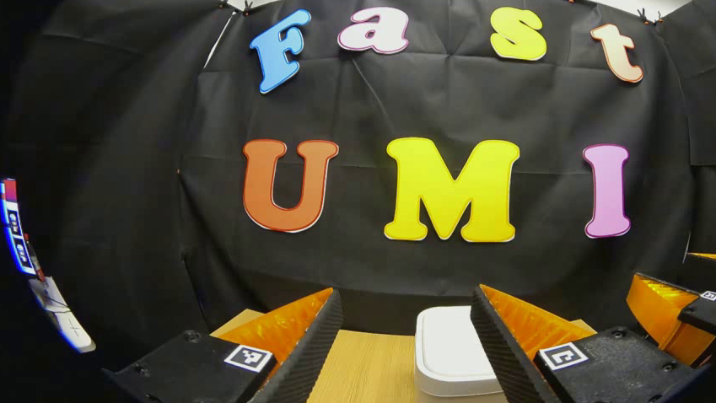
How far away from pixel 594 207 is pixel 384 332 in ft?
2.274

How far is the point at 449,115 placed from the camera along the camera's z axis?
620 mm

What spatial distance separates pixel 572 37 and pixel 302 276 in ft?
3.889

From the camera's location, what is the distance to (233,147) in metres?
0.743

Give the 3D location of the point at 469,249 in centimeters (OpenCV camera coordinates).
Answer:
(27.4, 14.4, 62.8)

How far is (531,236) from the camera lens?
1.951 feet

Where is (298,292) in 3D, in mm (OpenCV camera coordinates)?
(-173, 287, 703)

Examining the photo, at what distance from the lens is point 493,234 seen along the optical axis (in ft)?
2.002

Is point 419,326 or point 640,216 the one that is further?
point 640,216

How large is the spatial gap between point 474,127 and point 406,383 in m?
0.705

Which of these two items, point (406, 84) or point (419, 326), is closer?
point (419, 326)

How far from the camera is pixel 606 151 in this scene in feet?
1.617

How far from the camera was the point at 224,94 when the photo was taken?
0.749 m

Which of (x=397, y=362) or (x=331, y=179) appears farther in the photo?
(x=331, y=179)

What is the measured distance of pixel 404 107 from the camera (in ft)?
2.123

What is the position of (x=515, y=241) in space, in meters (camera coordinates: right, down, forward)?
(0.400, 0.127, 0.605)

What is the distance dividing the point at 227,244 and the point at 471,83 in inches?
34.05

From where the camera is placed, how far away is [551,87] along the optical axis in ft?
1.798

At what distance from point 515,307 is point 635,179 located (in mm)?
780

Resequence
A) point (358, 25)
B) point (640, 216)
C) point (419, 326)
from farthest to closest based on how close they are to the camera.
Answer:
point (358, 25), point (640, 216), point (419, 326)

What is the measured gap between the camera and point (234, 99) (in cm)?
75.2

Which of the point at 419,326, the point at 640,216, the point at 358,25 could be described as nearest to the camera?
the point at 419,326

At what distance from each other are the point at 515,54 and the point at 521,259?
669 millimetres
